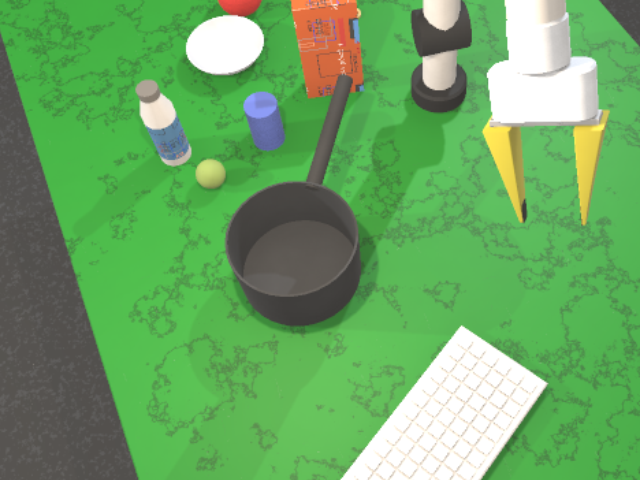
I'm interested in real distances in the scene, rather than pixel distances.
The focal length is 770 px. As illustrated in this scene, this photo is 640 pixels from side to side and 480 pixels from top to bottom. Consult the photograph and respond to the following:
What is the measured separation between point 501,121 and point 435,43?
1.274ft

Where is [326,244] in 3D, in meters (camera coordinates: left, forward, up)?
(-0.009, 1.079, -0.006)

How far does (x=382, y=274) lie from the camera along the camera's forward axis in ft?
3.444

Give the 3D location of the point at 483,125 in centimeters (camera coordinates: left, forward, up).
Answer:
(-24.8, 115.8, 17.4)

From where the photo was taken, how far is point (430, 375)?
956 millimetres

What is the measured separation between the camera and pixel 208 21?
1281mm

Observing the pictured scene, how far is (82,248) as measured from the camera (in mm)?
1123

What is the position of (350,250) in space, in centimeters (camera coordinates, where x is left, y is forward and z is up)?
(-4.3, 106.9, -1.5)

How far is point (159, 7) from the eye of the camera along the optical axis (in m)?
1.354

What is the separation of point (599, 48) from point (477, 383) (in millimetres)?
609

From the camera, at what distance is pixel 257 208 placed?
1.045 meters

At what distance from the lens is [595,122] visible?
2.212 ft

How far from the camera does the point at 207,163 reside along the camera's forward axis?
3.682 ft

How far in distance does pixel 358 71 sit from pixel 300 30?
12.5 cm

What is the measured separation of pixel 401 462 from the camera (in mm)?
906

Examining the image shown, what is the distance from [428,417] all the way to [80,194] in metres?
0.612
